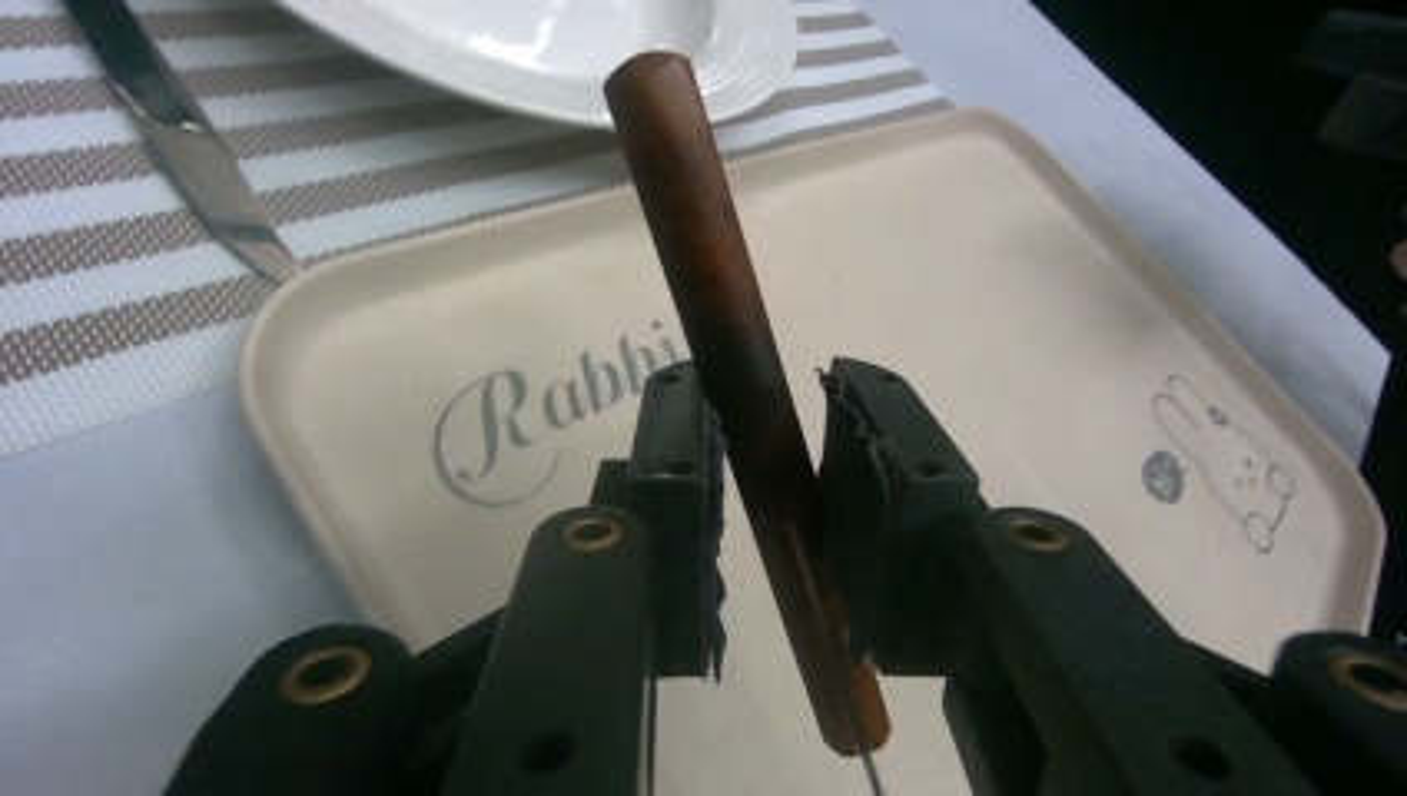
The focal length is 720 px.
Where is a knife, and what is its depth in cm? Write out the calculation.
Pixel: (197, 160)
Opposite edges: (158, 154), (207, 121)
Size in pixels = √((207 − 158)² + (154 − 121)²) = 59 px
True size ≈ 1.5 cm
Distance = focal length × true size / size in pixels = 720 × 1.5 / 59 = 18.3 cm
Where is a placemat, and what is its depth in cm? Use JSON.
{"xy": [383, 160], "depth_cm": 20.1}
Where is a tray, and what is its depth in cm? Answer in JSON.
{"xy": [452, 356], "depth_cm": 17.6}
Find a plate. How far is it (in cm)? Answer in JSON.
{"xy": [545, 41], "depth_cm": 25.1}
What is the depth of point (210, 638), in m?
0.129
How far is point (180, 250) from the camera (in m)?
0.163
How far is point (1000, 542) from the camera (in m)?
0.069
